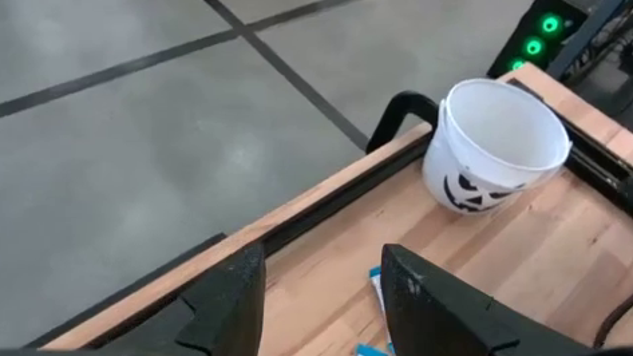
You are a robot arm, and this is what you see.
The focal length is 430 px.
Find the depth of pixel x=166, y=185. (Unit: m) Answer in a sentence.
Relative to the camera, pixel x=166, y=185 sits at a depth of 1.51 metres.
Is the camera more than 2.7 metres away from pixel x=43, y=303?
no
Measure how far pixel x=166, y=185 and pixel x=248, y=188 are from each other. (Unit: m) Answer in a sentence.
Measured point to point, pixel x=166, y=185 and pixel x=248, y=188 are 0.29 metres apart.
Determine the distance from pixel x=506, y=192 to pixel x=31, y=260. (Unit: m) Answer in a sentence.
Measured in 3D, the distance from pixel x=506, y=192 to pixel x=31, y=260 is 1.32 metres.
